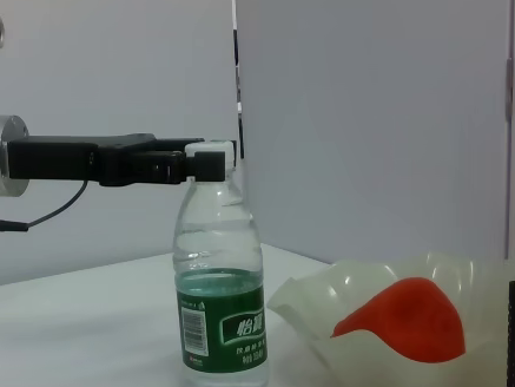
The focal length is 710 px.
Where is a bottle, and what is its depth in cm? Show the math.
Position in the image: (218, 246)
Edge pixels: (175, 277), (262, 273)
Size in pixels = √((262 − 175)² + (277 − 273)²) = 87 px
Physical size ≈ 5.8 cm
Distance = focal length × physical size / size in pixels = 710 × 5.8 / 87 = 47.3 cm
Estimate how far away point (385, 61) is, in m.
0.682
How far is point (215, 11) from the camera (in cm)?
89.4
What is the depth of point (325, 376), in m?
0.523
